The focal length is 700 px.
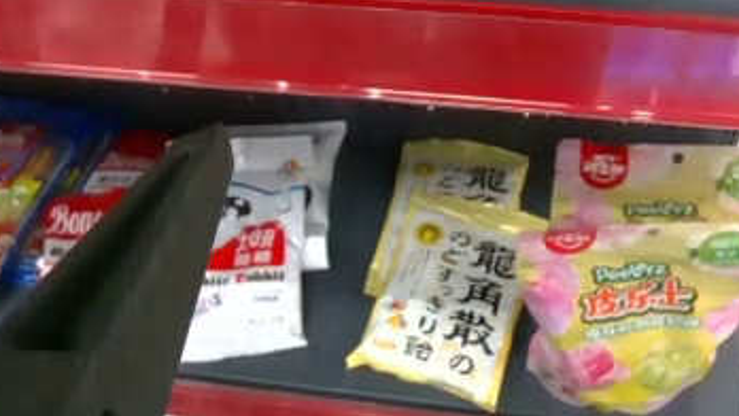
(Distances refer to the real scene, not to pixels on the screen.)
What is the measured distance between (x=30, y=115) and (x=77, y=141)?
0.237ft

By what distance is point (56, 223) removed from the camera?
710 millimetres

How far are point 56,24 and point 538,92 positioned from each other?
189mm

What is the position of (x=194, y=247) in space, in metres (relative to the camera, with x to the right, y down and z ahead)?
(-0.027, 0.006, 0.113)

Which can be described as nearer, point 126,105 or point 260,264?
point 260,264

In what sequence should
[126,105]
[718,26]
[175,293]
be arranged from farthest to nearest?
[126,105]
[718,26]
[175,293]

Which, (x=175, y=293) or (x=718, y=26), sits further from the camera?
(x=718, y=26)

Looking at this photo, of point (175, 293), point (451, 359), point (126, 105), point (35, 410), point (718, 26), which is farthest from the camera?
point (126, 105)

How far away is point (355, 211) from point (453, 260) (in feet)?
0.413

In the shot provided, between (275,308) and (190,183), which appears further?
(275,308)

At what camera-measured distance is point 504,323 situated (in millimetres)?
620

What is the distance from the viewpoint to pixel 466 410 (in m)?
0.596

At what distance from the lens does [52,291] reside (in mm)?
90

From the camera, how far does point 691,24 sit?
0.231 meters

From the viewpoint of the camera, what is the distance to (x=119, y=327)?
0.089 metres

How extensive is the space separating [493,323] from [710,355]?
0.180 metres

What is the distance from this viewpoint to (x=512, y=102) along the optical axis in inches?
10.11

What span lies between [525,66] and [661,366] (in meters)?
0.377

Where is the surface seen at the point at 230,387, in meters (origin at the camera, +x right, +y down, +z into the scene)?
(-0.118, 0.155, 0.634)

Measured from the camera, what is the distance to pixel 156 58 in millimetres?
280

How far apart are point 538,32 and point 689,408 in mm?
464

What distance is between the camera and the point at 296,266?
66.2cm

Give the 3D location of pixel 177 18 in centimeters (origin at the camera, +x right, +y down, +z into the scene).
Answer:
(-7.2, -7.2, 27.0)
